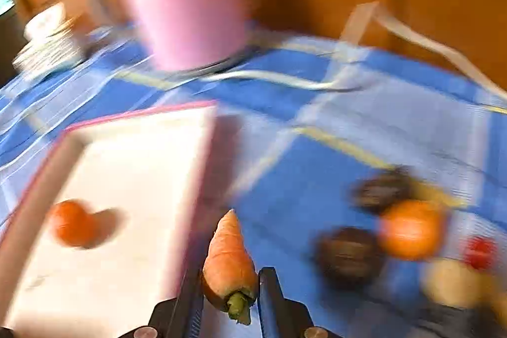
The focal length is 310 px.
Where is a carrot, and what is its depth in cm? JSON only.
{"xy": [229, 263], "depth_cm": 11.2}
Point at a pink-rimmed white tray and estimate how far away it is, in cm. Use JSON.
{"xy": [147, 141], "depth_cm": 30.7}
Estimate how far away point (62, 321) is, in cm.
18.8
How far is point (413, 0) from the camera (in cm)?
28.4
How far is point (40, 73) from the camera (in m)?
0.594
